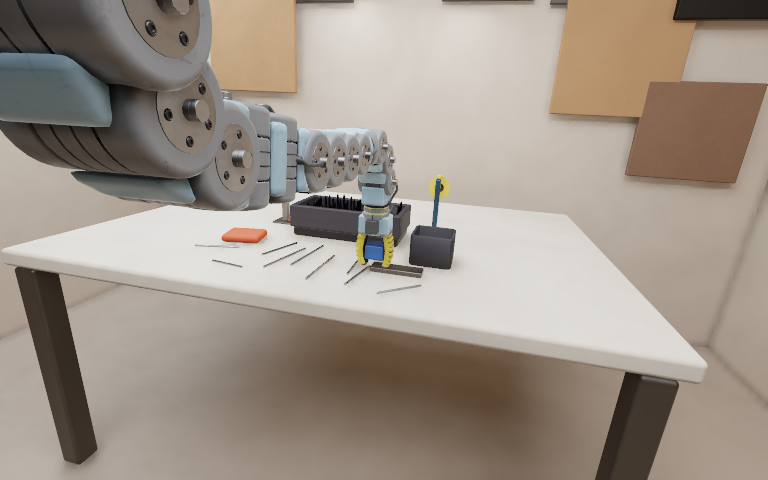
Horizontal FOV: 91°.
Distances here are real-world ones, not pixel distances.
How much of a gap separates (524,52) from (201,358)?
2203 millimetres

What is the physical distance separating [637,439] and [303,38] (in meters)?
2.318

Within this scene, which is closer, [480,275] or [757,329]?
[480,275]

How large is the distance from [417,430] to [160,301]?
5.791 feet

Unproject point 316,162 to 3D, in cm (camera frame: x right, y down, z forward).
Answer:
(-9.0, -10.3, 50.8)

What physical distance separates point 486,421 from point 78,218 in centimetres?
241.4

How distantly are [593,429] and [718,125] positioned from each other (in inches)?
59.45

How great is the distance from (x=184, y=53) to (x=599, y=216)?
2.257 metres

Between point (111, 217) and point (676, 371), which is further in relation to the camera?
point (111, 217)

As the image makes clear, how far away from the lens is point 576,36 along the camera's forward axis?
1.822m

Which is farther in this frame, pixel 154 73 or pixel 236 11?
pixel 236 11

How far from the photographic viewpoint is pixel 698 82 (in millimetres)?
1762

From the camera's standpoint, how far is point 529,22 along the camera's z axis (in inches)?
75.05

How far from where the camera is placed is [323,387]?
166.9cm

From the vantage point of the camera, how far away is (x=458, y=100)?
208.6 centimetres

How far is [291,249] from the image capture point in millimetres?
1159

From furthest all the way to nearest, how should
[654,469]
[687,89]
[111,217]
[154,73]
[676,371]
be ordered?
[111,217], [687,89], [654,469], [676,371], [154,73]

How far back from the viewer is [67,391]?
1176 mm

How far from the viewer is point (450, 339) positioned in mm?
798

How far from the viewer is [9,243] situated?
1871 mm

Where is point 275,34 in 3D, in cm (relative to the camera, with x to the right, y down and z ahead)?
(-61.2, -115.9, 215.3)

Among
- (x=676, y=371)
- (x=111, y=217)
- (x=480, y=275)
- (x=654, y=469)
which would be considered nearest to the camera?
(x=676, y=371)

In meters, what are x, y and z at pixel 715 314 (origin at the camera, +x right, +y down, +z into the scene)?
(1.811, 0.407, 2.085)
